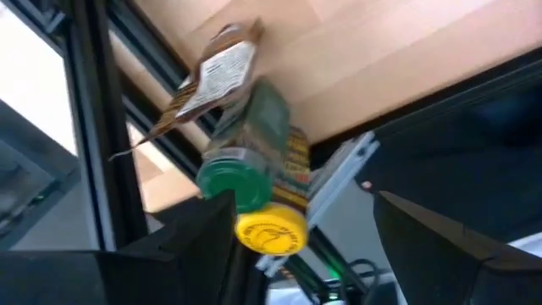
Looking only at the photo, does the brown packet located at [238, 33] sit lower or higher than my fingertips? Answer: Higher.
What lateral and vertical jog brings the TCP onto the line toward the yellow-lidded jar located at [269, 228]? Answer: Left: 1.3 centimetres, down: 5.0 centimetres.
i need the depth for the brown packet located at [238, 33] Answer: 18.4 centimetres.
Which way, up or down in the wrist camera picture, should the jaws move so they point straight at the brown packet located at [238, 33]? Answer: Up.
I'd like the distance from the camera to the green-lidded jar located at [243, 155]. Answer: 15.9 centimetres.
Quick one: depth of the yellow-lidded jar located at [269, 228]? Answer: 17.8 centimetres.
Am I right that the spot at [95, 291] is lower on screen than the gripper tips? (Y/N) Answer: Y.
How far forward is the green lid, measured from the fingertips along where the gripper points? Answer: 4.9 centimetres.
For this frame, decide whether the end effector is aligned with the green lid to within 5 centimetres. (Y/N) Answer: Y.
